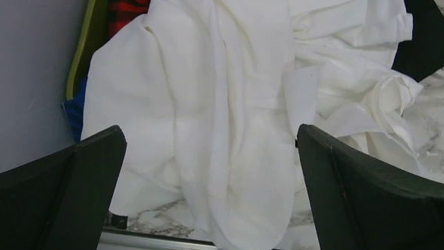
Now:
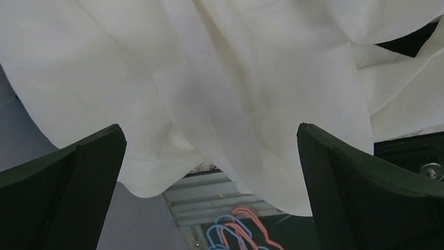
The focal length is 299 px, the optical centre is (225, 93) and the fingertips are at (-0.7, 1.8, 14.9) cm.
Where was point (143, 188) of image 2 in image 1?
[122, 205]
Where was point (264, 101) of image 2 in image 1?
[239, 161]
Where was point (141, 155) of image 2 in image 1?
[143, 170]
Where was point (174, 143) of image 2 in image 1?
[164, 175]
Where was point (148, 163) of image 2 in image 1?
[141, 180]
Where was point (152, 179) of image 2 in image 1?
[135, 198]
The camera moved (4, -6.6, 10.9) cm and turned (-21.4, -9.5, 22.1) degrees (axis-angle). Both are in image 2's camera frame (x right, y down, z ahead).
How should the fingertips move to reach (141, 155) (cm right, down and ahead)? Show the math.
Same point in image 1: (143, 170)
Lens distortion: small
Corrected for the turn = (143, 170) rotated by (21.4, 9.5, -22.1) degrees = (208, 73)
Shift in y = 73 - 155 = -82 px
Pixels from centre = 73 - 93 = -20 px
Depth = (focal length × move down - pixels from centre × move ahead) / shift = (299 × (-6.6) - (-20) × 10.9) / (-82) = (-1973.4 - (-218)) / (-82) = -1755.4 / (-82) = 21.4 cm
Right of the camera = (x - centre x) × depth / focal length = (141 - 225) × 21.4 / 299 = -6.0 cm
Down from the camera = (y - centre y) × depth / focal length = (155 - 93) × 21.4 / 299 = 4.4 cm
From the fingertips = (right, down, depth) - fingertips = (-6.0, 4.4, 21.4) - (-0.7, 1.8, 14.9) = (-5.3, 2.6, 6.5) cm
Is that point where the fingertips would close? no
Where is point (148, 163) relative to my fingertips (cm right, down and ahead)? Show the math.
Same point in image 1: (141, 180)
Lens distortion: small
Corrected for the turn = (141, 180) rotated by (21.4, 9.5, -22.1) degrees = (210, 82)
Shift in y = 82 - 163 = -81 px
Pixels from centre = 82 - 93 = -11 px
Depth = (focal length × move down - pixels from centre × move ahead) / shift = (299 × (-6.6) - (-11) × 10.9) / (-81) = (-1973.4 - (-119.9)) / (-81) = -1853.5 / (-81) = 22.9 cm
Right of the camera = (x - centre x) × depth / focal length = (148 - 225) × 22.9 / 299 = -5.9 cm
Down from the camera = (y - centre y) × depth / focal length = (163 - 93) × 22.9 / 299 = 5.4 cm
From the fingertips = (right, down, depth) - fingertips = (-5.9, 5.4, 22.9) - (-0.7, 1.8, 14.9) = (-5.2, 3.6, 8.0) cm
Is that point where the fingertips would close? no
